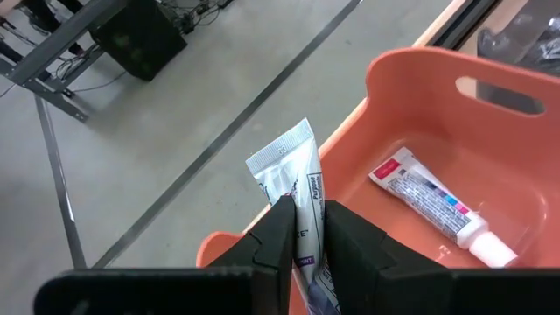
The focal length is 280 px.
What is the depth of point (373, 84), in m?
0.197
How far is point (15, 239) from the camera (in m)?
1.867
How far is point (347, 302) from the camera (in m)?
0.078
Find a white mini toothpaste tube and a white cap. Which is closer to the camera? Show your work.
White mini toothpaste tube: at (401, 175), depth ≈ 20.7 cm
White cap: at (488, 248), depth ≈ 16.8 cm
Depths: 16.8 < 20.7
Closer: white cap
